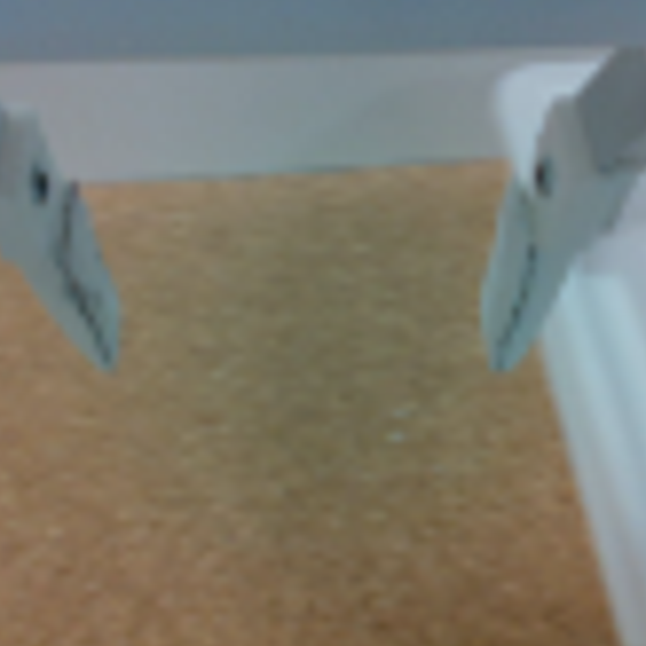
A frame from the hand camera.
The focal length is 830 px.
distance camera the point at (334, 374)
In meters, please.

It's about 0.421 m away.

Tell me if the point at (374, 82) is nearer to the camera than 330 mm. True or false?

False

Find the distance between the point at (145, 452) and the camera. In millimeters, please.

Somewhere near 394 mm.

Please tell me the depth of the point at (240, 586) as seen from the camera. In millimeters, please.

Maybe 349 mm.

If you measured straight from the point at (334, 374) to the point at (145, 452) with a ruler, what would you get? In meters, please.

Estimated: 0.100 m.

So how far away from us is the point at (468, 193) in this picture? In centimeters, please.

50.8 cm, roughly.

